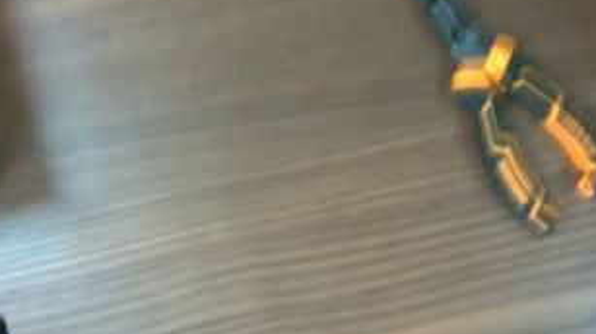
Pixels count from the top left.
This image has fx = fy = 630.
Prompt: what depth is the point at (x=550, y=127) at
Tell me briefly.
Response: 13.6 inches or so.

Prompt: The point at (x=550, y=127) and the point at (x=387, y=12): distance? Answer in a sentence.
Response: It's about 4.5 inches.

Prompt: Along the viewing direction, how far away is the point at (x=387, y=12)? Answer in a sentence.
Response: Its depth is about 14.4 inches.

Prompt: If I drew a straight line from the point at (x=206, y=74) to the point at (x=249, y=49), how long would it be? Tell me briefly.
Response: ~1.2 inches

Prompt: What is the direct line distance between the point at (x=336, y=105) and the point at (x=195, y=232)? Tell me briefly.
Response: Around 4.4 inches, point to point.

